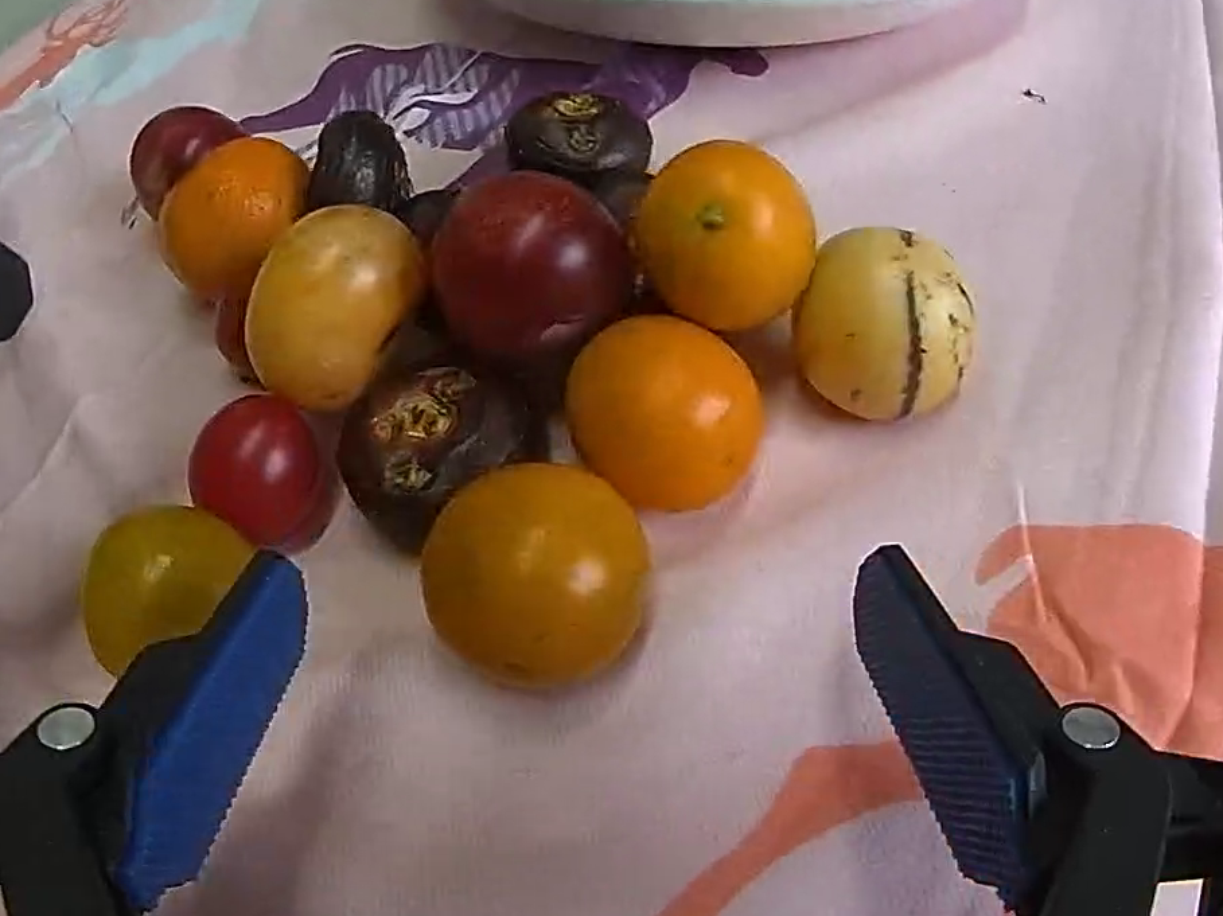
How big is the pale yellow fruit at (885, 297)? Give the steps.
Real size ≈ 3.8 cm
Edge pixels: (885, 227), (885, 420)
Size in the image = 420 - 227 = 193 px
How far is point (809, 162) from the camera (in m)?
0.220
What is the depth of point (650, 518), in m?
0.154
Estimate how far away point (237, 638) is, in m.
0.090
